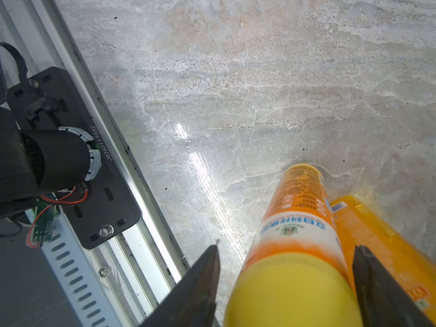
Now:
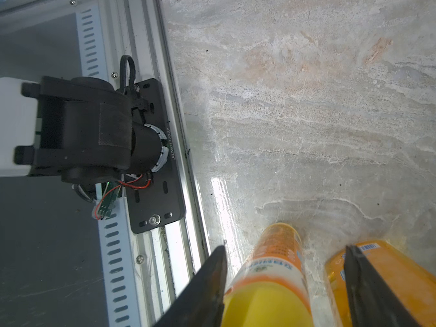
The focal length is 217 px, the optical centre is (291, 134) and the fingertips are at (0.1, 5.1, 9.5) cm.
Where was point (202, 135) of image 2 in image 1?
[138, 126]
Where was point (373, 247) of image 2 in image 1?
[341, 207]
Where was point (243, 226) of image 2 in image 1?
[209, 213]
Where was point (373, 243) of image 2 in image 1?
[341, 202]
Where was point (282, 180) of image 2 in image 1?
[241, 157]
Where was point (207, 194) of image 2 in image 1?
[161, 189]
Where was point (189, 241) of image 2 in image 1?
[154, 241]
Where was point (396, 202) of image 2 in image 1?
[361, 154]
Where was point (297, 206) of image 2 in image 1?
[262, 180]
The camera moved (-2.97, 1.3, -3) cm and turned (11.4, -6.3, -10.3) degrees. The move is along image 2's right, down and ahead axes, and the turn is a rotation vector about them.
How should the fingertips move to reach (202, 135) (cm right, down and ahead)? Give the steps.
In image 1: (138, 126)
Lens distortion: small
Without the rotation = (138, 126) rotated by (-11.4, 6.3, 10.3) degrees = (171, 145)
Disparity in x = 171 - 202 = -31 px
Pixels from centre = 171 - 291 = -120 px
Depth = (focal length * move right - pixels from centre * move ahead) / disparity = (217 * (-2.97) - (-120) * (-3)) / (-31) = (-644.49 - 360) / (-31) = -1004.49 / (-31) = 32.4 cm
Right of the camera = (x - centre x) * depth / focal length = (202 - 291) * 32.4 / 217 = -13.3 cm
Down from the camera = (y - centre y) * depth / focal length = (135 - 134) * 32.4 / 217 = 0.1 cm
From the fingertips = (right, down, depth) - fingertips = (-13.3, 0.1, 32.4) - (0.1, 5.1, 9.5) = (-13.4, -5.0, 22.9) cm
Between the fingers? no
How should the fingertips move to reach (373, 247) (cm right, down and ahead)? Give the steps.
In image 1: (341, 207)
Lens distortion: small, but non-square pixels can throw off triangulation
Depth: about 24.5 cm
Right of the camera: about 9.3 cm
Down from the camera: about 11.9 cm
From the fingertips = (right, down, depth) - fingertips = (9.3, 11.9, 24.5) - (0.1, 5.1, 9.5) = (9.2, 6.8, 15.0) cm
Between the fingers? no
